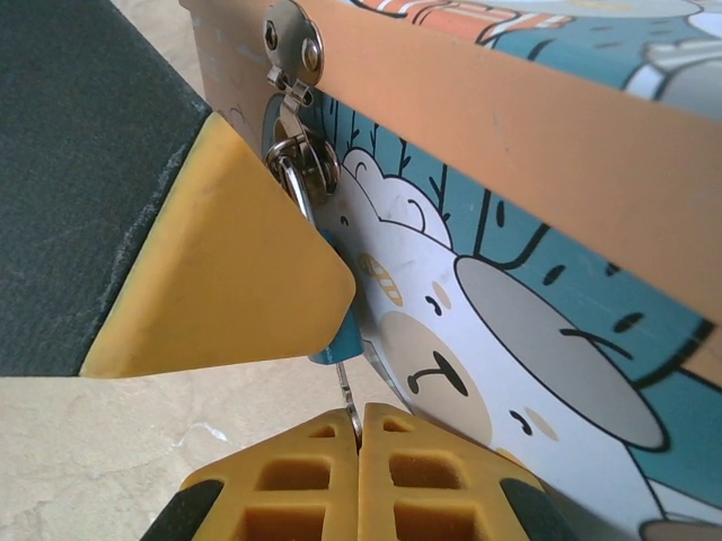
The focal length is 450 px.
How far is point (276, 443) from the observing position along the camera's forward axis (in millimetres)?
75

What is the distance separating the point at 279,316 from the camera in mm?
66

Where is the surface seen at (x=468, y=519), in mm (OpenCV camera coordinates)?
(15, 34, 60)

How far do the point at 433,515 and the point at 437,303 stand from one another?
1.20 inches

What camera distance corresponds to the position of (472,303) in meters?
0.07

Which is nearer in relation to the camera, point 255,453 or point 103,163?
point 103,163

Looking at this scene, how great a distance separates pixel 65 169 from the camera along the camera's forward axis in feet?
0.16

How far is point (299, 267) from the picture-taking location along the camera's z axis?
0.217 feet

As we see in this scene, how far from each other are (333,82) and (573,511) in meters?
0.08

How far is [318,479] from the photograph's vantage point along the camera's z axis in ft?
0.24

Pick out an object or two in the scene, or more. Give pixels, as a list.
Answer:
- key [348,395]
- shackle [291,180]

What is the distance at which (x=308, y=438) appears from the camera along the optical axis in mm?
76

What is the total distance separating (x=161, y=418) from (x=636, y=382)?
0.21 m

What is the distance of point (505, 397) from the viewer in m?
0.07

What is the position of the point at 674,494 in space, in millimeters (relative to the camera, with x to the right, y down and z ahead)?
(34, 25, 48)

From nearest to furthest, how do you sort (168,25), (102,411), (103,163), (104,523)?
(103,163) → (104,523) → (102,411) → (168,25)

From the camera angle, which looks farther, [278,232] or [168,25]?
[168,25]

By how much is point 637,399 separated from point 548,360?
0.01m
